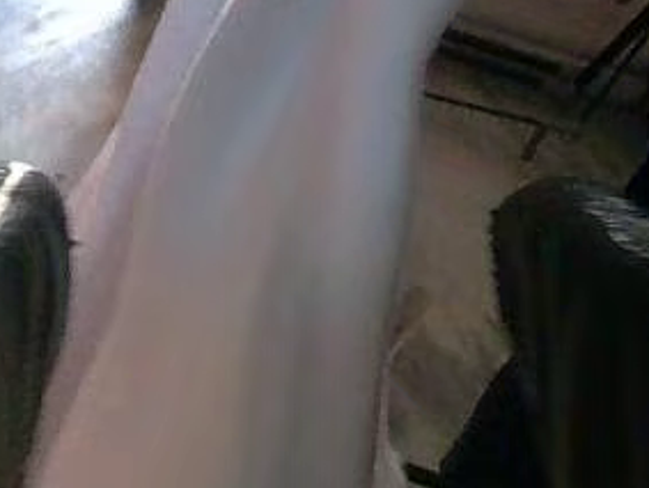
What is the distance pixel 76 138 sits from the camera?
3.542ft

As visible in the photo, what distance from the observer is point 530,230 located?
95 millimetres

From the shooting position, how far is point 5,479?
0.07 m

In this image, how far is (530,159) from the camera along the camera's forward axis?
134.1 cm

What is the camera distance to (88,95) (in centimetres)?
114.0

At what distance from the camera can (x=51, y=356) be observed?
0.308 feet

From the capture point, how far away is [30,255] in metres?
0.08
